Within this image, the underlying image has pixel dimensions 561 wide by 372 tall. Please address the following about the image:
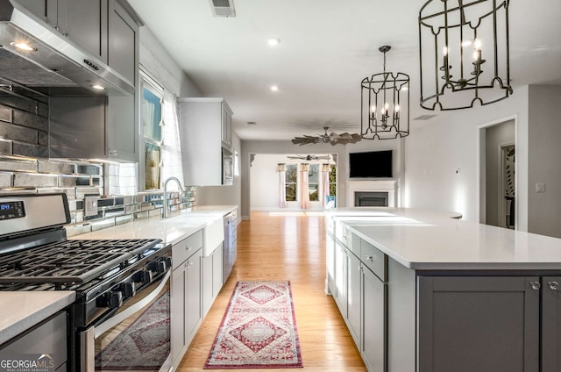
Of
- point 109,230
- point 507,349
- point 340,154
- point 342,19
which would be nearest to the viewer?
point 507,349

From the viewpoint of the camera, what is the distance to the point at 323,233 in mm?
7145

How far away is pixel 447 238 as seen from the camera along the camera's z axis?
5.79 feet

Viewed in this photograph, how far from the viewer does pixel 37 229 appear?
147 centimetres

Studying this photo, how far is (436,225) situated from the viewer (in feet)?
7.46

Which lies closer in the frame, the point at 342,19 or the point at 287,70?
the point at 342,19

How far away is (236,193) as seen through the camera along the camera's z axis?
863 cm

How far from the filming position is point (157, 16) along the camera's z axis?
8.43 ft

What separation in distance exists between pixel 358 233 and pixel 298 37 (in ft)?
6.60

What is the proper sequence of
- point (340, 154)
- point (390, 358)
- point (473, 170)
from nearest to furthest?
1. point (390, 358)
2. point (473, 170)
3. point (340, 154)

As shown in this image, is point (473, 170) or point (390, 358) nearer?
point (390, 358)

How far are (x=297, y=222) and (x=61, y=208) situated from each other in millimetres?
8010

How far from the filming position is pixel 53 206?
1572 mm

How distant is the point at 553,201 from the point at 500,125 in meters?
1.69

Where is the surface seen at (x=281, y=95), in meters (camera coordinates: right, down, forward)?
(0.02, -1.44, 4.94)

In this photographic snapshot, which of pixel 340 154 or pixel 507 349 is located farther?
pixel 340 154

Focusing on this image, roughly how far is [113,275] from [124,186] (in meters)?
1.35

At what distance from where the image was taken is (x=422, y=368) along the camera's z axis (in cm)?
123

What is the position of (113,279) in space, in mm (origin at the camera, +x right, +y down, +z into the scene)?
(-583, 326, 1086)

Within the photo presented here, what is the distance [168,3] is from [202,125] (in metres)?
1.45

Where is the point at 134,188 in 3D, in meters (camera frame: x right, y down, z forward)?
(-1.12, 0.02, 2.38)

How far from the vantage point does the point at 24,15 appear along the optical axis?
1.03 meters

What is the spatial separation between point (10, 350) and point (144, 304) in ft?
1.99
